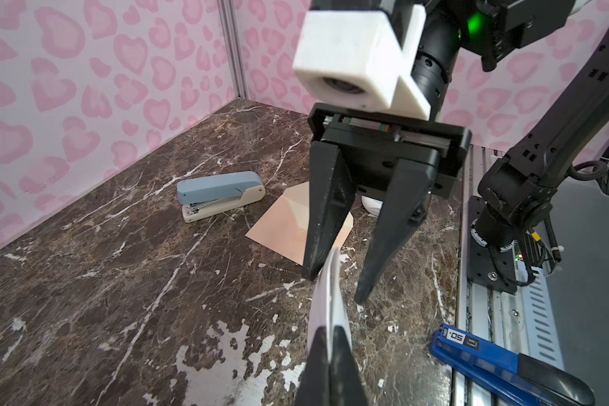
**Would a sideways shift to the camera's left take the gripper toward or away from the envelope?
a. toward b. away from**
a

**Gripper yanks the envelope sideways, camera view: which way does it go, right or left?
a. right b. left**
a

